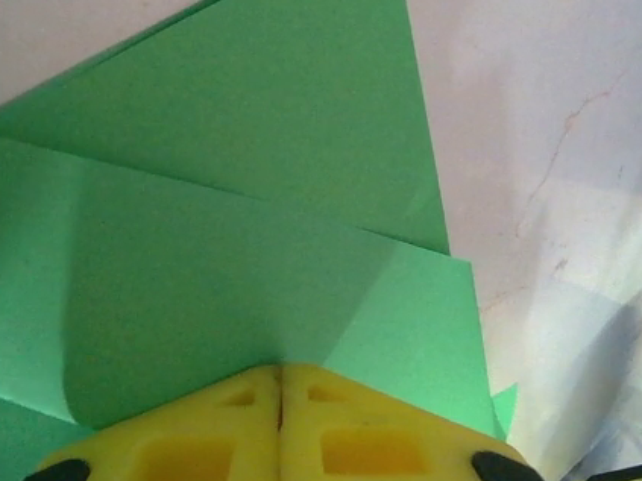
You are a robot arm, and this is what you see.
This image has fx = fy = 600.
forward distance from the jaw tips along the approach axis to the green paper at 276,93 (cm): 0.7
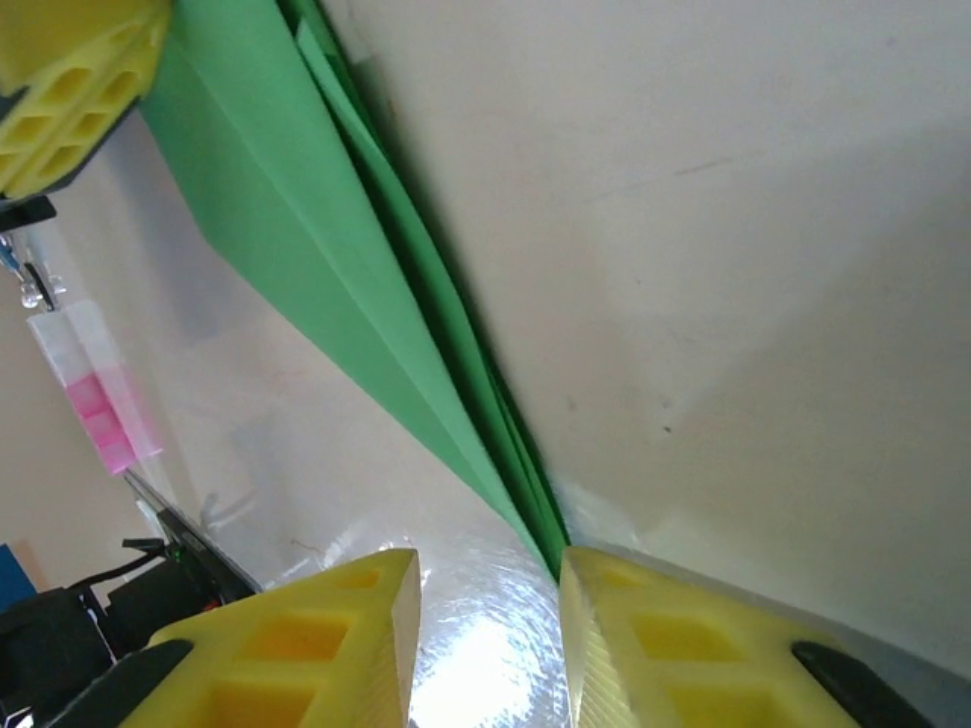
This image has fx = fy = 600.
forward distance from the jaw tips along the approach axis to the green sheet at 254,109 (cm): 4.9
